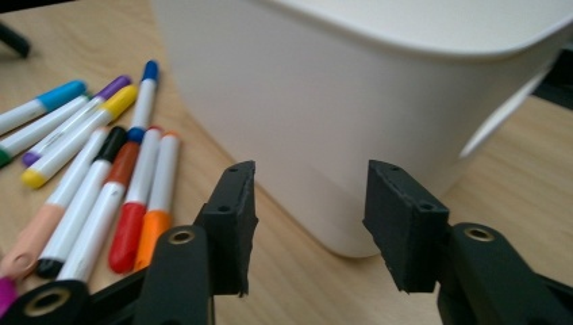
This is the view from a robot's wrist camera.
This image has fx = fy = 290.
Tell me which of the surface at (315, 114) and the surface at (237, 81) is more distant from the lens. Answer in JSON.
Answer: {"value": "surface at (237, 81)"}
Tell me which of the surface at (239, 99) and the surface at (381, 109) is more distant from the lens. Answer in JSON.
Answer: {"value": "surface at (239, 99)"}
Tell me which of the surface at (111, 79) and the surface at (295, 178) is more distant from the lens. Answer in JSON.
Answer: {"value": "surface at (111, 79)"}
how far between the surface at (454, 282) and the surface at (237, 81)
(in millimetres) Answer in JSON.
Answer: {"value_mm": 153}
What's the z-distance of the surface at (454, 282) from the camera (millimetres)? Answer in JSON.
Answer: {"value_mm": 67}
